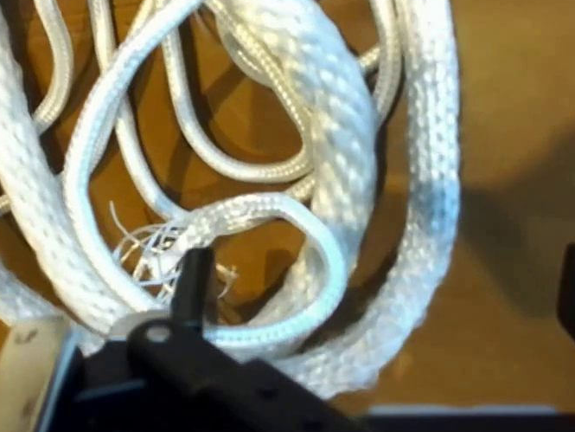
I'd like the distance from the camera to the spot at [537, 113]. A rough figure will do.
About 7 inches

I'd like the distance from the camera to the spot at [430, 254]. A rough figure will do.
About 7 inches

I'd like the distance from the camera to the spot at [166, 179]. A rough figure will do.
About 8 inches

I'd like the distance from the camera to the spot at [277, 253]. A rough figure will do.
About 8 inches

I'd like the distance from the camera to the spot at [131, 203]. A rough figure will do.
About 9 inches

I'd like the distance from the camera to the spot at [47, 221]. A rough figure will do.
About 8 inches

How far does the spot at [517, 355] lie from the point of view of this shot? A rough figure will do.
About 8 inches

